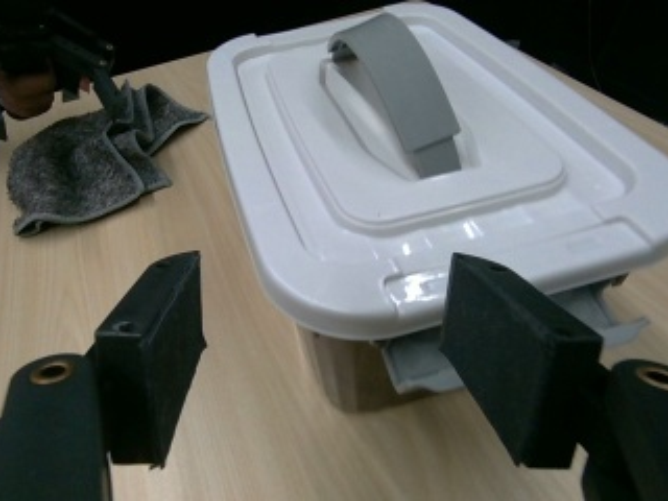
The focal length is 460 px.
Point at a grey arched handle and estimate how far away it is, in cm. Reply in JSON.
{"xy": [378, 40], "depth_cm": 19.2}
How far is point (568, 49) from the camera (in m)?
1.483
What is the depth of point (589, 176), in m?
0.186
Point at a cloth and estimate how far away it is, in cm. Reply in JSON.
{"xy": [84, 170], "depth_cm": 41.1}
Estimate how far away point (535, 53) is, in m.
1.559
